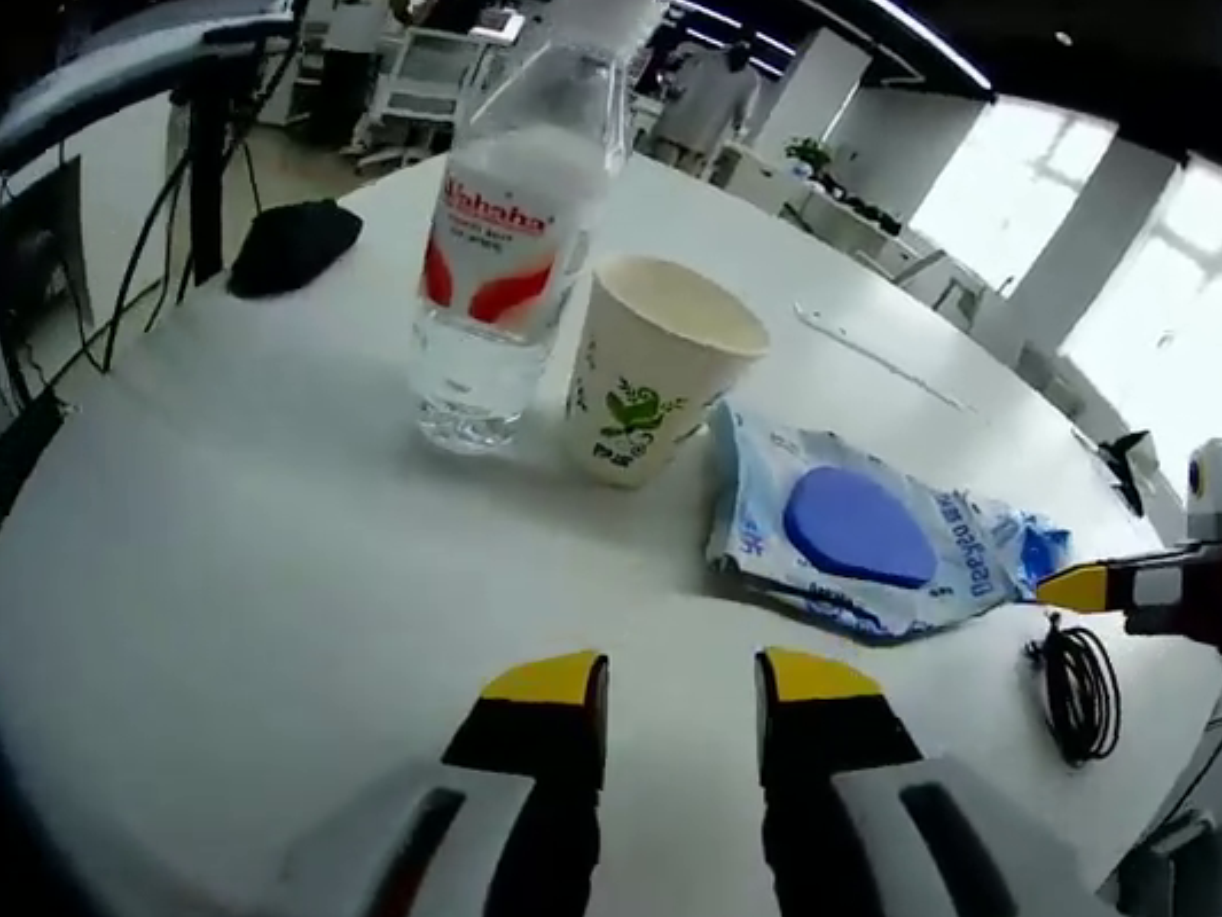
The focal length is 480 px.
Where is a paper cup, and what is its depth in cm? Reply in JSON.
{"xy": [652, 370], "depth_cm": 16.5}
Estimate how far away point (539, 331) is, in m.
0.151
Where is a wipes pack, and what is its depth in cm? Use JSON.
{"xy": [865, 542], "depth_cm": 24.2}
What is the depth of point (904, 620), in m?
0.217
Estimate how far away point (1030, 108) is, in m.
2.602
